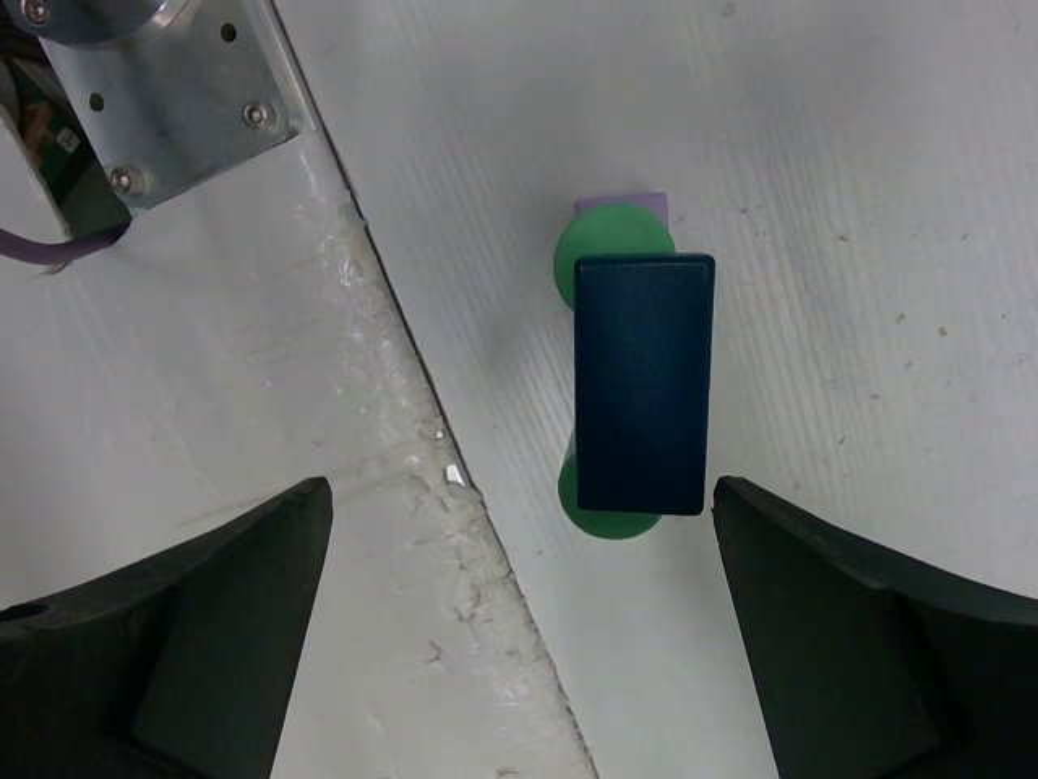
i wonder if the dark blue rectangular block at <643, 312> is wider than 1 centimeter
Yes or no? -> yes
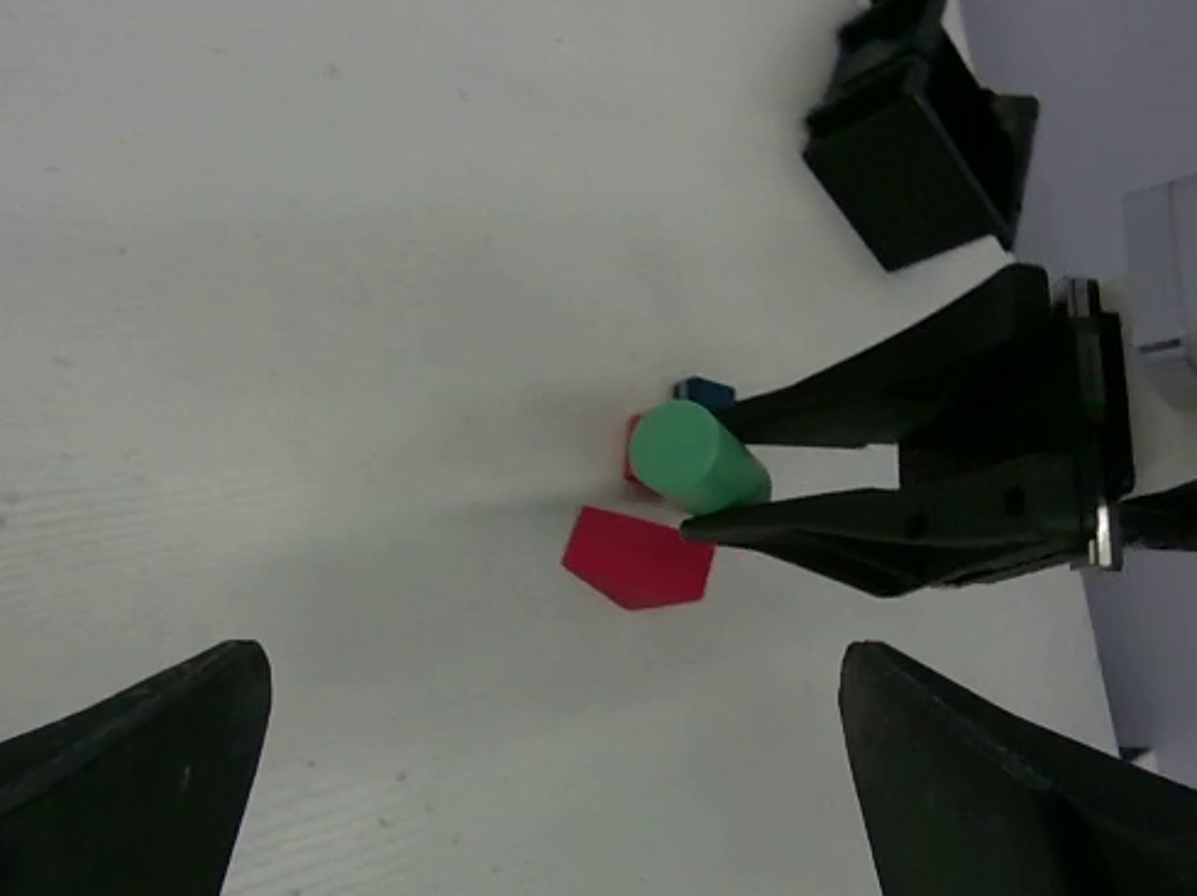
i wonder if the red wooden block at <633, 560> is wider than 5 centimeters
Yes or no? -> no
